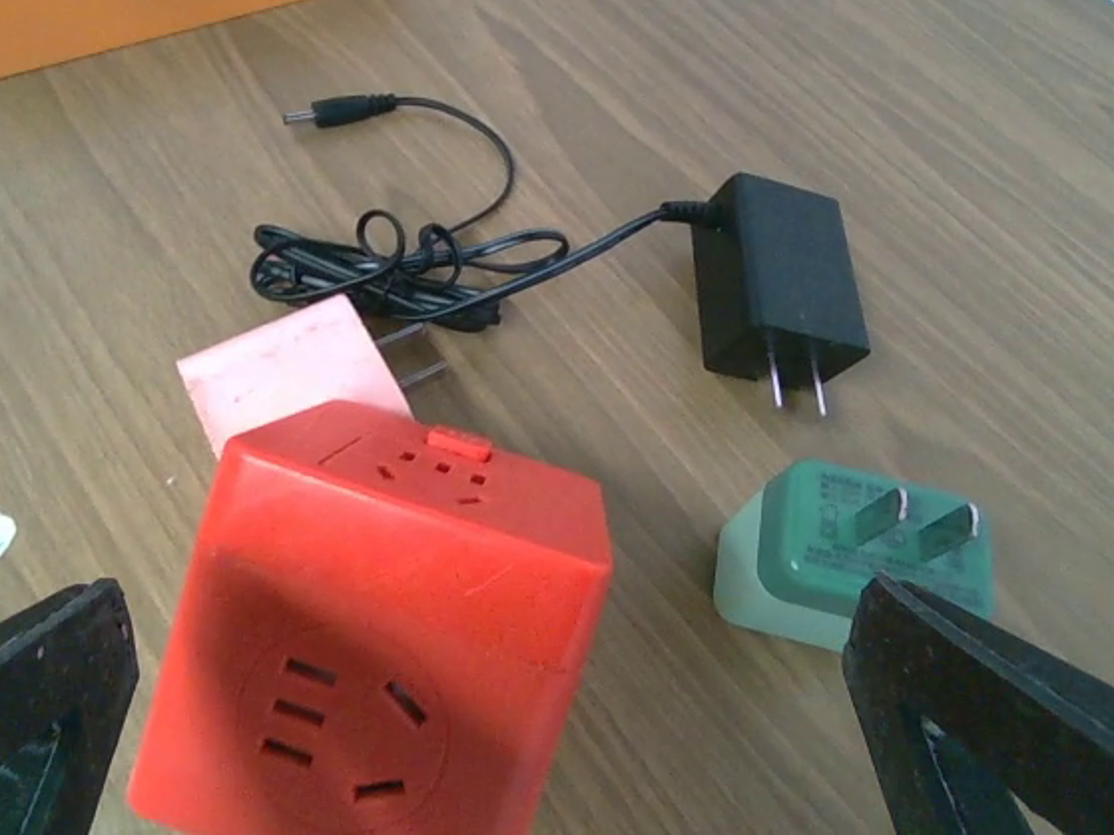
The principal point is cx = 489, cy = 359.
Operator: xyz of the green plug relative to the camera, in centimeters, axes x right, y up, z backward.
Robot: (6.4, -3.2, -14.8)
